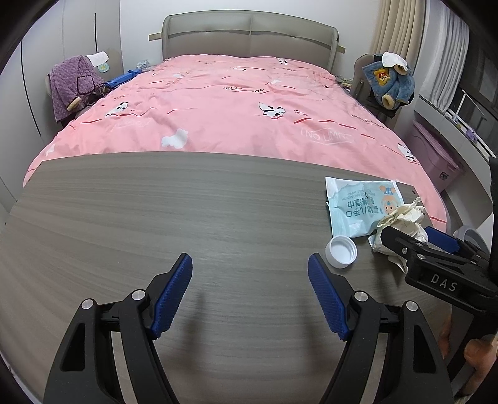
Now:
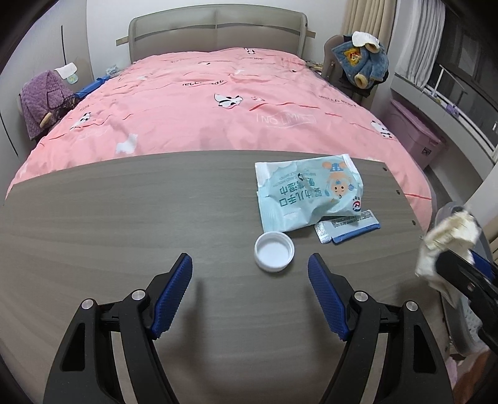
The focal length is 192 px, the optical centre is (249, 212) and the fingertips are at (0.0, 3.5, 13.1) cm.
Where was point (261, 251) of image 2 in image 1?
[332, 250]
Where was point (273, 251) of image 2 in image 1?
[340, 252]
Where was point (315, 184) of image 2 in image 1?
[374, 202]
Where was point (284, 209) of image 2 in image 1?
[349, 219]
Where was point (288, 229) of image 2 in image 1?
[352, 236]
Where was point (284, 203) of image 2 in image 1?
[350, 214]
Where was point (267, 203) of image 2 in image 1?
[336, 213]
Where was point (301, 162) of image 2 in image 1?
[366, 183]
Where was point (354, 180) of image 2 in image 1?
[399, 203]
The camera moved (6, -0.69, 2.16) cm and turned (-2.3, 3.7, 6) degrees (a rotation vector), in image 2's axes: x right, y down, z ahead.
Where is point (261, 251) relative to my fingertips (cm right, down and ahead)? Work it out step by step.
Same point in image 1: (332, 250)
Lens distortion: too large to triangulate
Depth ≈ 14.1 cm
Right of the camera = (x - centre x) · depth / focal length = (261 - 249) · 14.1 / 192 = 0.9 cm
Down from the camera = (y - centre y) · depth / focal length = (251 - 212) · 14.1 / 192 = 2.9 cm
Offset = (right, down, depth) - fingertips = (0.9, 2.9, 14.1) - (0.0, 3.5, 13.1) = (0.9, -0.6, 1.0) cm
If I closed now, would that point be between the fingertips? maybe
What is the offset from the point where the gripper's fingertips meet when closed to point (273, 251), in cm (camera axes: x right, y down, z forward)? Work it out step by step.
Same point in image 1: (340, 252)
Lens distortion: too large to triangulate
Depth ≈ 14.2 cm
Right of the camera = (x - centre x) · depth / focal length = (273 - 249) · 14.2 / 192 = 1.8 cm
Down from the camera = (y - centre y) · depth / focal length = (251 - 212) · 14.2 / 192 = 2.9 cm
Offset = (right, down, depth) - fingertips = (1.8, 2.9, 14.2) - (0.0, 3.5, 13.1) = (1.8, -0.6, 1.1) cm
If I closed now, would that point be between the fingertips? maybe
